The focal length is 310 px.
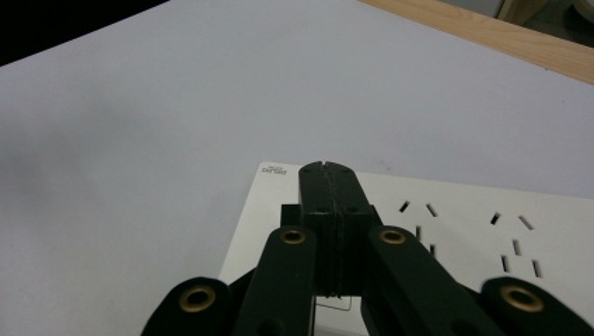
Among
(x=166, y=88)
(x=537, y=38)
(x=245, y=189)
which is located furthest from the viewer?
(x=537, y=38)

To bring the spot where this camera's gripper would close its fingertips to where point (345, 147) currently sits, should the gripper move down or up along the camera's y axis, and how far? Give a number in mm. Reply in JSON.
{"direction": "up", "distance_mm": 21}

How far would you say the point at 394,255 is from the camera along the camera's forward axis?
6.5 centimetres

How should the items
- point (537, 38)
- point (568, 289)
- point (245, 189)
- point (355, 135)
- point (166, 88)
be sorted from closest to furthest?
point (568, 289) < point (245, 189) < point (355, 135) < point (166, 88) < point (537, 38)

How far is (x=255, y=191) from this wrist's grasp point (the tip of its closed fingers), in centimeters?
7.0

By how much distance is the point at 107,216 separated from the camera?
20.2cm

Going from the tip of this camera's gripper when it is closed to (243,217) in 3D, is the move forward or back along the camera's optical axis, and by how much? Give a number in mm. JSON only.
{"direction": "forward", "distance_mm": 52}

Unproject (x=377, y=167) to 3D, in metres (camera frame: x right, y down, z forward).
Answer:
(0.055, 0.000, 0.207)

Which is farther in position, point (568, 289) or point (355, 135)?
point (355, 135)

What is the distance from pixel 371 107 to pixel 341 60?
0.231ft

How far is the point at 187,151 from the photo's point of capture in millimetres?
231

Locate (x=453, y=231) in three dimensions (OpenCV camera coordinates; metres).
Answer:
(0.077, 0.031, 0.148)

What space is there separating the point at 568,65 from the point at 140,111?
396mm

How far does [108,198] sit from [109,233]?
0.030 meters

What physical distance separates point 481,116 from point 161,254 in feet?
0.790

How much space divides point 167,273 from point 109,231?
0.054 meters

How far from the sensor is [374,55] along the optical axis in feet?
0.942

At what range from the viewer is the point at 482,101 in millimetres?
236

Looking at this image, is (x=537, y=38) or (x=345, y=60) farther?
(x=537, y=38)

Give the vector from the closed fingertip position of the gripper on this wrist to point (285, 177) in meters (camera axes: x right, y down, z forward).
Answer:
(-0.015, -0.001, 0.066)

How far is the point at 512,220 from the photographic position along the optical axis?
0.149 meters

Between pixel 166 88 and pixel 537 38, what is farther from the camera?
pixel 537 38

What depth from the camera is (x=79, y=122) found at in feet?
0.869

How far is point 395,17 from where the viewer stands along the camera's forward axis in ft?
1.073

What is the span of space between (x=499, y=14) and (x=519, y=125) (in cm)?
126.2

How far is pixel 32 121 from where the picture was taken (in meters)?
0.272

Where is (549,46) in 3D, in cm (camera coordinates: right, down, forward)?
(25.4, -12.2, 30.4)
